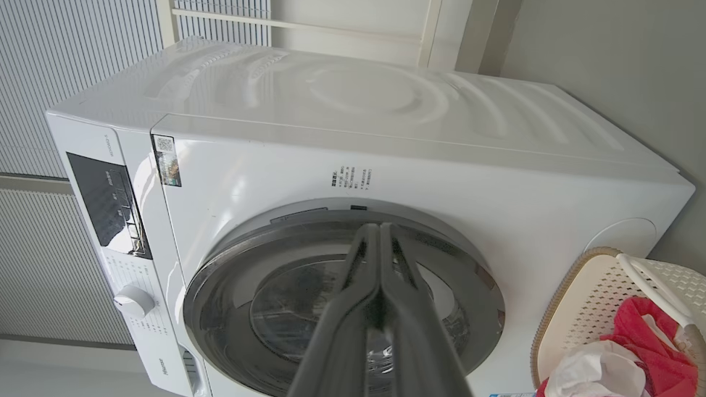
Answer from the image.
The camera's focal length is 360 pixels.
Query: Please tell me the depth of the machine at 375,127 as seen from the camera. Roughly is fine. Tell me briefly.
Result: From where the picture was taken, the machine at 375,127 is about 47 centimeters away.
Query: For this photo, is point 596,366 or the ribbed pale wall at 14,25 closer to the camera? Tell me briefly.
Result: Of point 596,366 and the ribbed pale wall at 14,25, the camera is closer to point 596,366.
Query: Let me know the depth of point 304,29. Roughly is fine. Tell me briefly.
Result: The z-distance from the camera to point 304,29 is 119 centimeters.
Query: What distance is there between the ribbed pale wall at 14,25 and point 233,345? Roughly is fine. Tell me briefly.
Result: The estimated distance from point 233,345 to the ribbed pale wall at 14,25 is 143 centimeters.
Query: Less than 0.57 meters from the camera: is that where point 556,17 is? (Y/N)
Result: N
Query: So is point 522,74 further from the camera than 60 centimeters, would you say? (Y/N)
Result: Y
